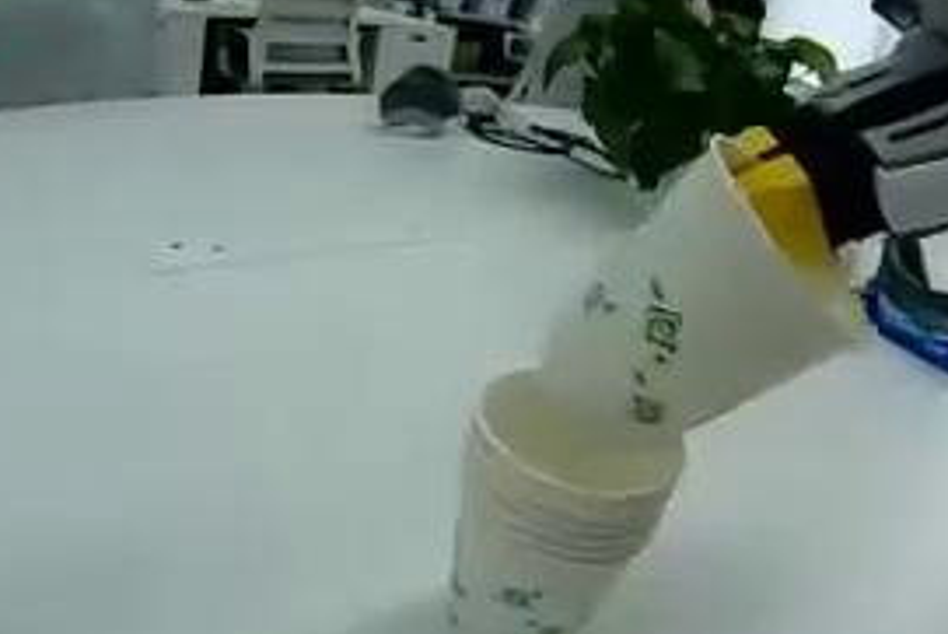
The z-distance from the camera to the white paper cup seen at (694, 317) is 7.7in.
The camera depth at the potted plant is 28.0in.
A grasp on the white paper cup seen at (694, 317) requires a jaw opening of about 2.4in.
